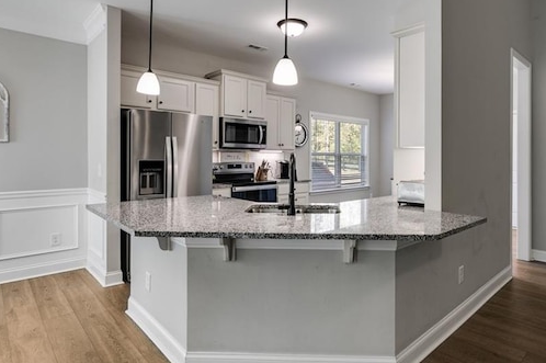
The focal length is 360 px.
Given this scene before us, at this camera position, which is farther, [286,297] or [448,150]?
[448,150]

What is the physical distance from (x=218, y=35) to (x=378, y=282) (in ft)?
11.1

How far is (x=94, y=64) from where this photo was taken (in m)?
3.87

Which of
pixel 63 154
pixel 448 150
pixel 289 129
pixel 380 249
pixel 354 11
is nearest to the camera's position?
pixel 380 249

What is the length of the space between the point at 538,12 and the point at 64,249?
19.1 feet

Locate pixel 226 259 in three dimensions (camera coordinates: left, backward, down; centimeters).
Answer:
(24, -197, 41)

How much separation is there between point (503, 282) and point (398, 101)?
1955 mm

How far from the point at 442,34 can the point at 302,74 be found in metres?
3.94

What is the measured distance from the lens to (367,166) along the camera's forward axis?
7.57 metres

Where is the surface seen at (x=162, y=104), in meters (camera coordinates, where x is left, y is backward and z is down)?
(1.22, -4.14, -0.86)

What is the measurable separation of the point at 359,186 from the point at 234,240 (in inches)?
228

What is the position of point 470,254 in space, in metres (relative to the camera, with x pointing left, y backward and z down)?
(-1.49, -2.64, 0.55)

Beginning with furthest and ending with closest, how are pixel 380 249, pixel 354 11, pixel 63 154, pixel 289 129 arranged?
pixel 289 129 → pixel 63 154 → pixel 354 11 → pixel 380 249

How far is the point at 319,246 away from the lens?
1921mm

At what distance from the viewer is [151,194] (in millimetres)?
3723

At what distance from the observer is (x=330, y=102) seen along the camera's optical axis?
6772 mm

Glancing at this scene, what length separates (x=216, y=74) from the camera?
468 centimetres

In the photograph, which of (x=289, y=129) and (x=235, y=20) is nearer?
(x=235, y=20)

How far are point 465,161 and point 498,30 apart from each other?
139 cm

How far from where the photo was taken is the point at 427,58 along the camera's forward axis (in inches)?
91.4

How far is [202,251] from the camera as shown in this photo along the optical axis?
201 centimetres

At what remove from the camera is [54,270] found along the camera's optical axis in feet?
13.3

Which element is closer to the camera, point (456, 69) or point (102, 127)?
point (456, 69)
